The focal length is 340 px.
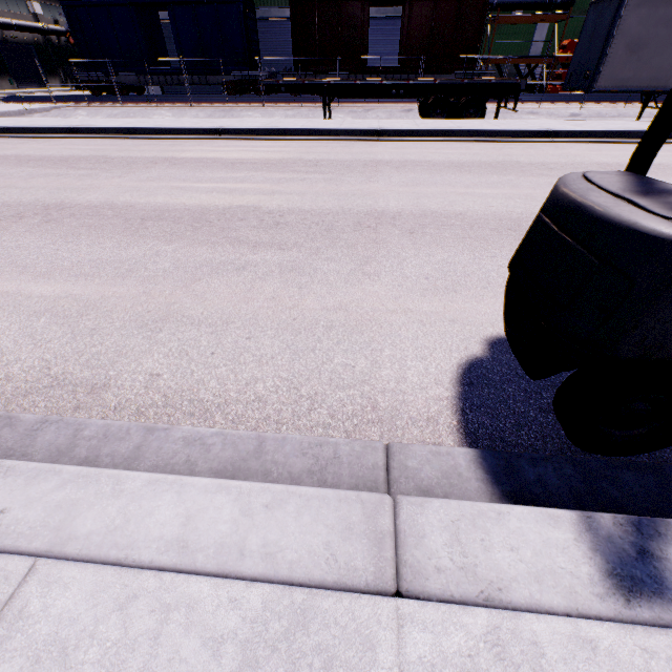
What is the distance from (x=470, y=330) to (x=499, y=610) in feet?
6.30

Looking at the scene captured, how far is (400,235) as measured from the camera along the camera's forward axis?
13.8 ft

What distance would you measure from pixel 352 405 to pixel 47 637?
1.50 metres

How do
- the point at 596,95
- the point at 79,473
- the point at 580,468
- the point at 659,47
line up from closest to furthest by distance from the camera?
the point at 79,473
the point at 580,468
the point at 659,47
the point at 596,95

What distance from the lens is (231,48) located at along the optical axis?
20703 millimetres

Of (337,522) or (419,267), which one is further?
(419,267)

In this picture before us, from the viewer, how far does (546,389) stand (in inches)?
85.0

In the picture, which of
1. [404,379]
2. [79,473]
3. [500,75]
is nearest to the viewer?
[79,473]

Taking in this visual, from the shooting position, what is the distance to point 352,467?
1657 millimetres

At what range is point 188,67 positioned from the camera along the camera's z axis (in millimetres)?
21469

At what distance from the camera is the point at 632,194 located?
1435 millimetres

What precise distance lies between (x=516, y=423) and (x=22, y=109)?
25810 mm

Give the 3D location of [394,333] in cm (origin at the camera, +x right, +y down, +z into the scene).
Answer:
(46, -2, 263)

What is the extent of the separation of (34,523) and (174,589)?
624 mm

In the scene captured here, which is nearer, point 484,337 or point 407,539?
point 407,539

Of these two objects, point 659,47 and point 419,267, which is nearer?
point 419,267

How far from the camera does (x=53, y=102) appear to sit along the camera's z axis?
20.2 m

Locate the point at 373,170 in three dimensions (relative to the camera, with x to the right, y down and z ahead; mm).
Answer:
(782, -3470, 7051)

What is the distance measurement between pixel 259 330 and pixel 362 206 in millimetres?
3314

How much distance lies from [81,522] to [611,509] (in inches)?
86.1

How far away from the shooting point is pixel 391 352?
8.04ft

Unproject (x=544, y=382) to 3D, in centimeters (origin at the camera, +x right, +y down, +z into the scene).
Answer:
(137, 31, 220)

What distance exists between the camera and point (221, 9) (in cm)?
1966
